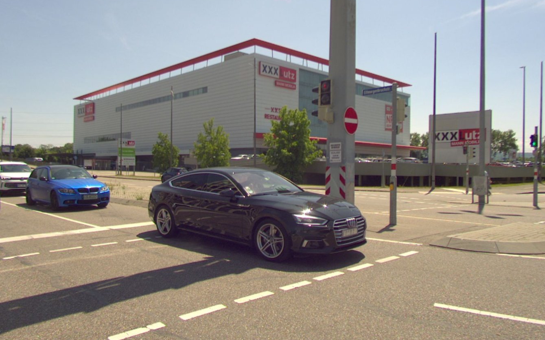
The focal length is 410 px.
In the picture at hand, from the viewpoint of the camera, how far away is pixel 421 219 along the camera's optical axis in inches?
473

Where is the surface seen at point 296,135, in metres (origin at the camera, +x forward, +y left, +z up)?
(41.31, -2.30, 3.46)

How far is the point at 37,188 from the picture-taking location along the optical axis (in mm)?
13229

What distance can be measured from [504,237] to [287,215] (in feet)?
14.1

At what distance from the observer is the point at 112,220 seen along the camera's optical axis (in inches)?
406

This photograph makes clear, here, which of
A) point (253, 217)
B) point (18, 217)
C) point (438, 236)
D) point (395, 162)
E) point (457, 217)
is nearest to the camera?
point (253, 217)

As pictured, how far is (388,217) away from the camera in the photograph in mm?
12257

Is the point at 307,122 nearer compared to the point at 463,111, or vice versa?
the point at 463,111

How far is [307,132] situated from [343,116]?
3174 centimetres

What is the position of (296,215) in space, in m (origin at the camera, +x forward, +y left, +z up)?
(6.05, -0.35, -0.65)

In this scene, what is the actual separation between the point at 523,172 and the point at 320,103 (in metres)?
54.2

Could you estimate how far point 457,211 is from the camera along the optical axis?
15158 millimetres

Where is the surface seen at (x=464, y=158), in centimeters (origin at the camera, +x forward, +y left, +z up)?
(3550, -1586, 96)

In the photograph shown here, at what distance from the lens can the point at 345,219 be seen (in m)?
6.73

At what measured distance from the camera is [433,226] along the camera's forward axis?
413 inches

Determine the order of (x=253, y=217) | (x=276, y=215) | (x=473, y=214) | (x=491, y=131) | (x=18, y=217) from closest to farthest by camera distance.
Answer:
1. (x=276, y=215)
2. (x=253, y=217)
3. (x=18, y=217)
4. (x=473, y=214)
5. (x=491, y=131)

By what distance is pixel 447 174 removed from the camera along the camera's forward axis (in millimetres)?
44812

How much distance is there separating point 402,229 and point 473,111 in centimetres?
2932

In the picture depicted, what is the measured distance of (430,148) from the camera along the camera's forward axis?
1483 inches

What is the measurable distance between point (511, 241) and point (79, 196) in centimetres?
1157

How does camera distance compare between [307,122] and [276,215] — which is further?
[307,122]

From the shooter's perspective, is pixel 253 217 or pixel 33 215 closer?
pixel 253 217

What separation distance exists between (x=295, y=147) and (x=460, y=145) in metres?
14.2
